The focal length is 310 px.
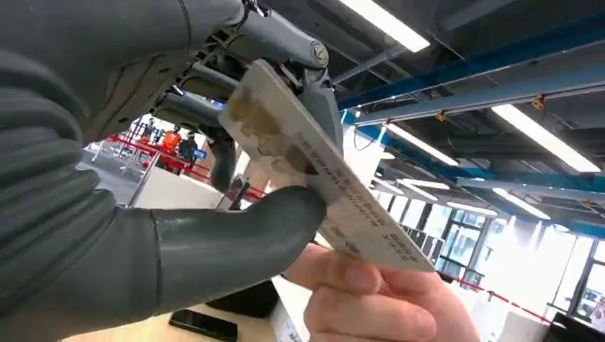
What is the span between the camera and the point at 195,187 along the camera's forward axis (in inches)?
54.30

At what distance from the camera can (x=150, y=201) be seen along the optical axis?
1.33m

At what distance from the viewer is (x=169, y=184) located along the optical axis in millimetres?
1358

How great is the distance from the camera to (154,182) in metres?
1.35

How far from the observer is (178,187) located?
1365 millimetres
